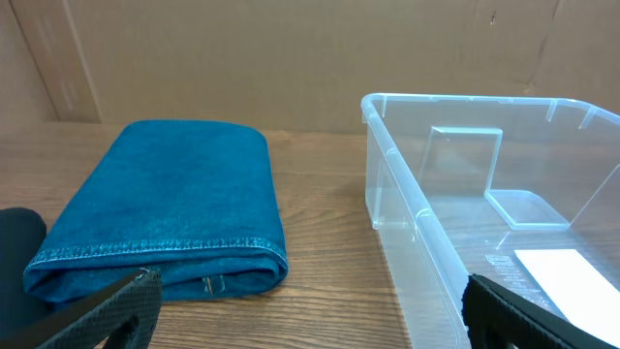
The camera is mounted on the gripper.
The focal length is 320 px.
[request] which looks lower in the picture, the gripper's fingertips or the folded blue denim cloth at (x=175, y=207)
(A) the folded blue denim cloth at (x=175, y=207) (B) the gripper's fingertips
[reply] B
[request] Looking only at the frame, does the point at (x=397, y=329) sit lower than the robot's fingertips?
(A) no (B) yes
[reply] B
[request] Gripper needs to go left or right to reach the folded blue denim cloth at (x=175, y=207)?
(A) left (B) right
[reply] A
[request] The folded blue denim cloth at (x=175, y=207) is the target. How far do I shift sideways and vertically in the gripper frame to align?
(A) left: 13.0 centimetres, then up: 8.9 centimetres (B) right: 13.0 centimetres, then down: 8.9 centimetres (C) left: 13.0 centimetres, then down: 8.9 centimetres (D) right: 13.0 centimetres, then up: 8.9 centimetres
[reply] C
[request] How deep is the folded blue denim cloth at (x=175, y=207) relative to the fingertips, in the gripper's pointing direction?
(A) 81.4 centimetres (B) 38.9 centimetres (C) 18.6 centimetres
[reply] C
